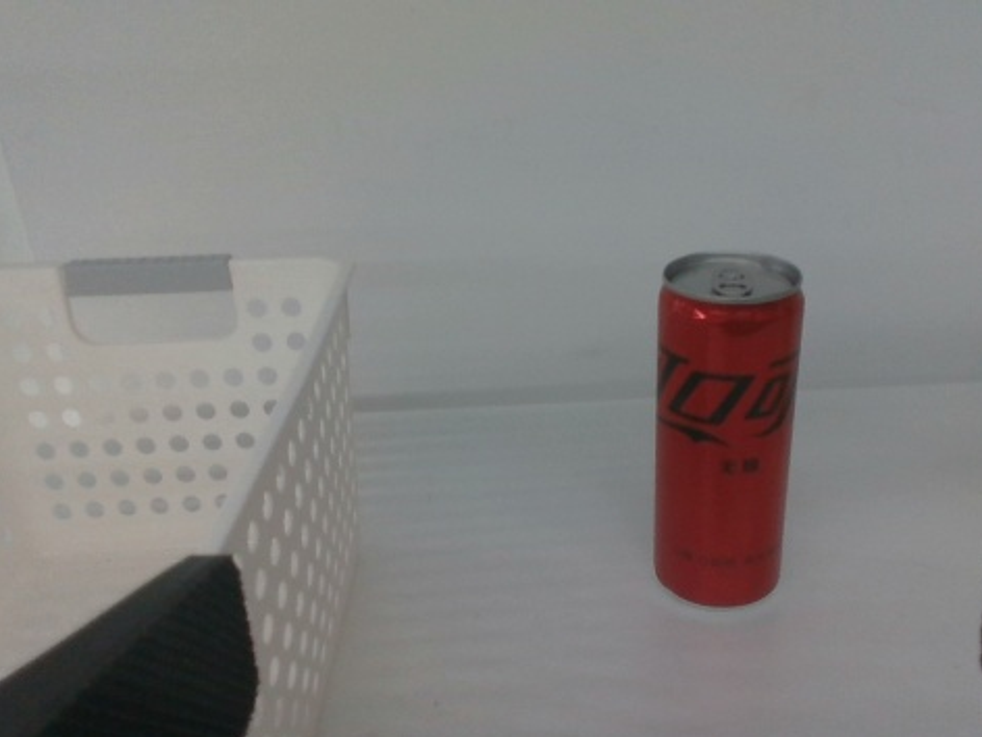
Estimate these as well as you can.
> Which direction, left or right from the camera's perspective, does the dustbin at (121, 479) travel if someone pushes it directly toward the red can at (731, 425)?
right
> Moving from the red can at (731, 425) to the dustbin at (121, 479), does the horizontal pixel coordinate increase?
no
